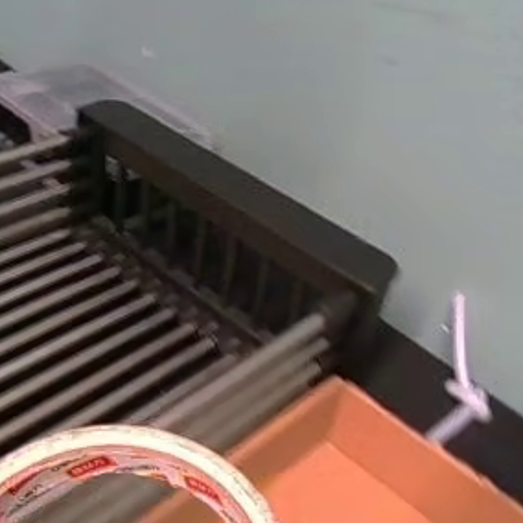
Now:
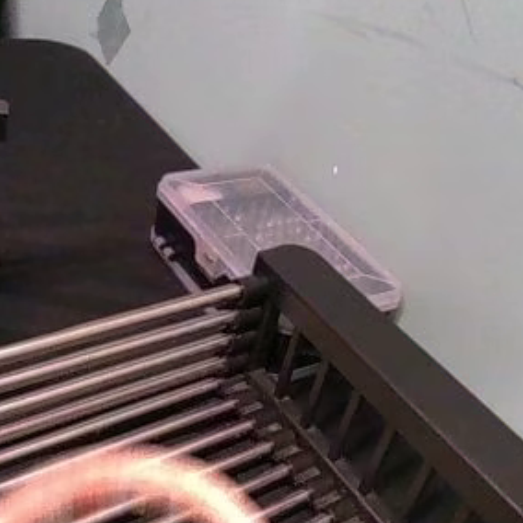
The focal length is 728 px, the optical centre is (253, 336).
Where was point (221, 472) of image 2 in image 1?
[80, 293]
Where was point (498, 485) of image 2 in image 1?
[280, 231]
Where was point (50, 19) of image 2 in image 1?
out of view
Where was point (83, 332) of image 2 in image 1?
out of view
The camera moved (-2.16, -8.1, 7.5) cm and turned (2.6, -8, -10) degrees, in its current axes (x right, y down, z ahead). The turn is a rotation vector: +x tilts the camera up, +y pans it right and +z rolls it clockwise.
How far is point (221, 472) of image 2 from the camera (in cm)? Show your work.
Match in image 1: (80, 293)
Lens distortion: small
Without the rotation = (80, 293) rotated by (-2.6, 8, 10) degrees = (191, 307)
Shift in y = 307 - 472 = -165 px
Pixels from centre = 307 - 336 = -29 px
Depth = (focal length * move down - pixels from centre * move ahead) / shift = (728 * (-8.1) - (-29) * 7.5) / (-165) = (-5896.8 - (-217.5)) / (-165) = -5679.3 / (-165) = 34.4 cm
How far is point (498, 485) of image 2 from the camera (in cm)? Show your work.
Match in image 1: (280, 231)
Lens distortion: small
Without the rotation = (280, 231) rotated by (-2.6, 8, 10) degrees = (397, 278)
Shift in y = 278 - 485 = -207 px
Pixels from centre = 278 - 336 = -58 px
Depth = (focal length * move down - pixels from centre * move ahead) / shift = (728 * (-8.1) - (-58) * 7.5) / (-207) = (-5896.8 - (-435)) / (-207) = -5461.8 / (-207) = 26.4 cm
